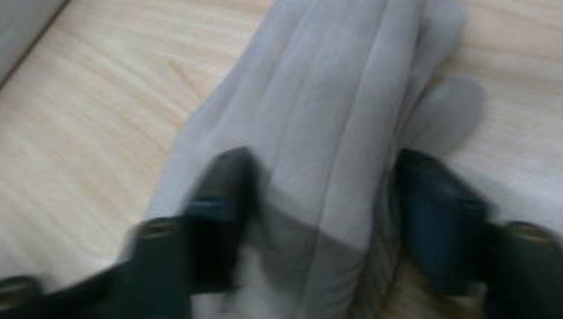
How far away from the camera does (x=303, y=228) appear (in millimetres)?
83

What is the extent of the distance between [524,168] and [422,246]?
0.051 m

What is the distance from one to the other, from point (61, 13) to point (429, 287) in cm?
27.5

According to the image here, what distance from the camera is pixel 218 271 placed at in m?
0.074

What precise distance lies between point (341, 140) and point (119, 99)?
5.49 inches

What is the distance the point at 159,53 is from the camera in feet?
0.580

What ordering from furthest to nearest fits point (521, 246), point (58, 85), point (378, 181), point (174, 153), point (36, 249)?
point (58, 85) > point (36, 249) > point (174, 153) > point (378, 181) > point (521, 246)

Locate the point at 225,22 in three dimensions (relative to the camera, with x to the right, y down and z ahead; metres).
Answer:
(-0.029, -0.072, 0.168)

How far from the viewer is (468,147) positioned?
9.7 cm

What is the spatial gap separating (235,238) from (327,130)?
0.038m

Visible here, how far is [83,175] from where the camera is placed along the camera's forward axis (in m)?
0.165

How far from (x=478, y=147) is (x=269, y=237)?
0.250ft

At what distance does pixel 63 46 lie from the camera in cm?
21.1

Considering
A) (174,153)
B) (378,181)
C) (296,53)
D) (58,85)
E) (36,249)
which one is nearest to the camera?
(378,181)

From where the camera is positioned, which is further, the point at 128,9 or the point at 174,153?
the point at 128,9

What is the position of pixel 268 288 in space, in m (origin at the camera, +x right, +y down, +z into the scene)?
(-0.003, 0.034, 0.084)

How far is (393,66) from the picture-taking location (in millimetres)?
92

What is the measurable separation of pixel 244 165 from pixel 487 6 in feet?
0.370

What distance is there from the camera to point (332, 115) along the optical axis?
0.090 metres

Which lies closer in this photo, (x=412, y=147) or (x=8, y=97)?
(x=412, y=147)

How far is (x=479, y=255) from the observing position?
0.223 feet

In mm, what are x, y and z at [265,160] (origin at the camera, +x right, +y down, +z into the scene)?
(-5, 0, 96)

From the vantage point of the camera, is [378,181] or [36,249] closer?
[378,181]
